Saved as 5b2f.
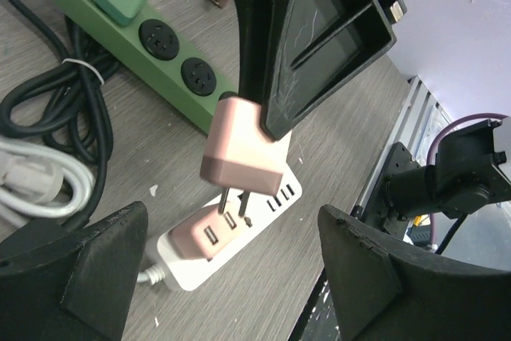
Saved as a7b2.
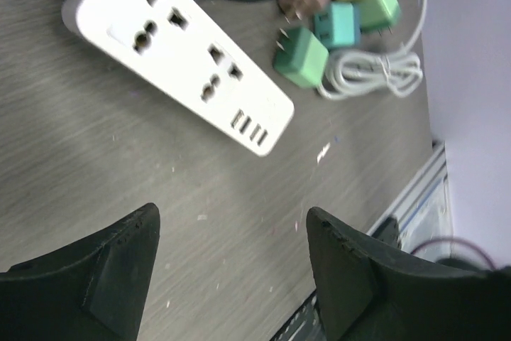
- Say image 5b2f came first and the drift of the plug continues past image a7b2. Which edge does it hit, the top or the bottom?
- the top
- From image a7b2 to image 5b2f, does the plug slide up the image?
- no
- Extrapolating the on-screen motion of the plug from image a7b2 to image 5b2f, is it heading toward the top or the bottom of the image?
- the bottom
